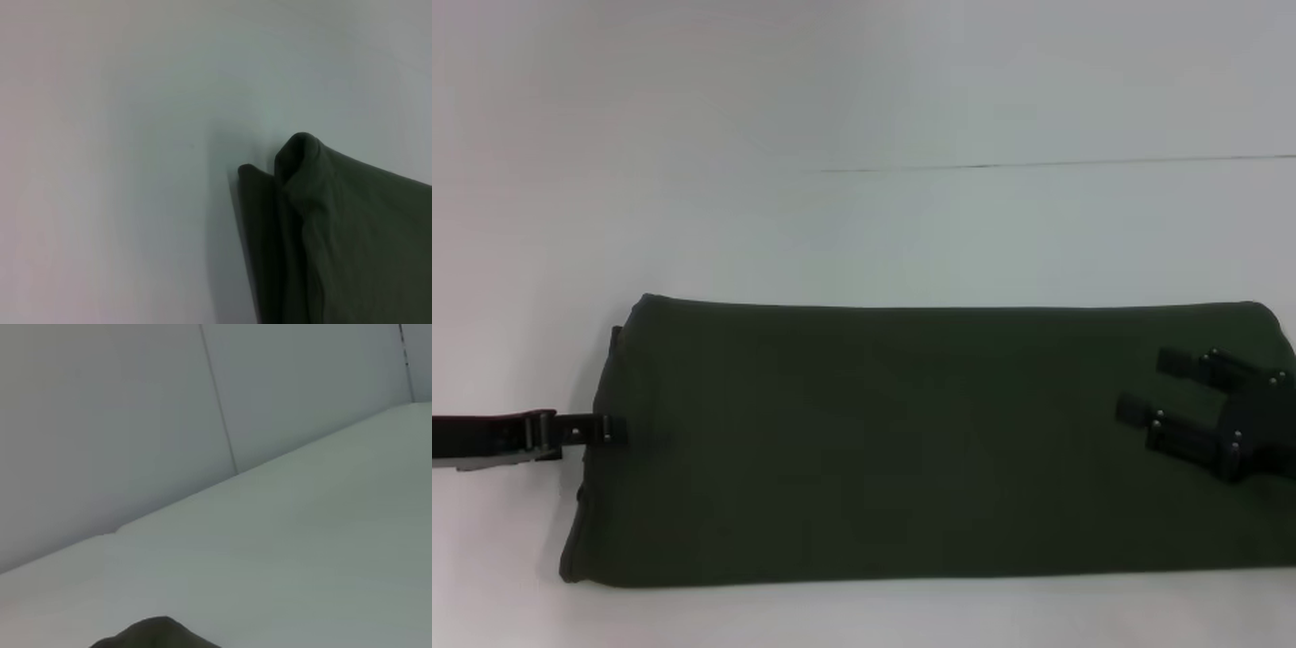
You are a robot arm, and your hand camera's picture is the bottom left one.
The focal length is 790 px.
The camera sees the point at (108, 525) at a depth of 40.7 inches.
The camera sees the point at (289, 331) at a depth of 46.7 inches.
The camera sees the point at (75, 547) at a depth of 38.3 inches.
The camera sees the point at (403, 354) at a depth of 52.2 inches.
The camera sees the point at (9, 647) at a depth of 27.8 inches.
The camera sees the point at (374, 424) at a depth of 48.7 inches.
